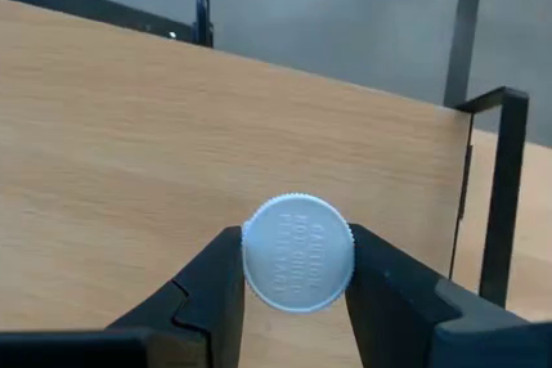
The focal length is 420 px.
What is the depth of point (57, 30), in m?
0.177
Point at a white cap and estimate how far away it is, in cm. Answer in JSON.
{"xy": [297, 239], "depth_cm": 9.5}
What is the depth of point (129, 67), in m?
0.179
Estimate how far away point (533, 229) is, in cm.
35.4
